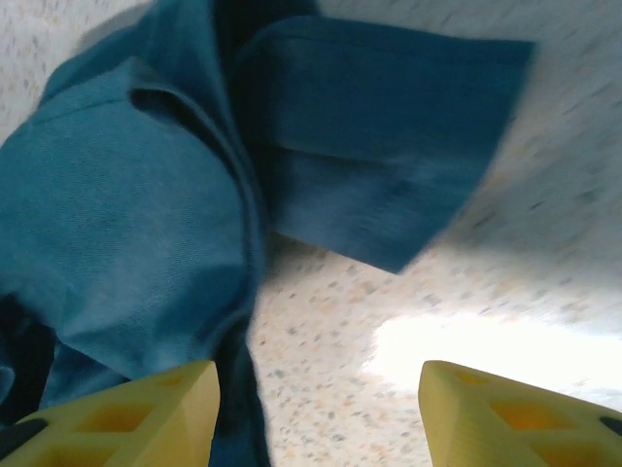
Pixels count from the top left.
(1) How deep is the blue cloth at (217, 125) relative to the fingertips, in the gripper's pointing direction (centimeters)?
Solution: 4.4 centimeters
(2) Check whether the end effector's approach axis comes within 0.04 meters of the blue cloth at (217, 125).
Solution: no
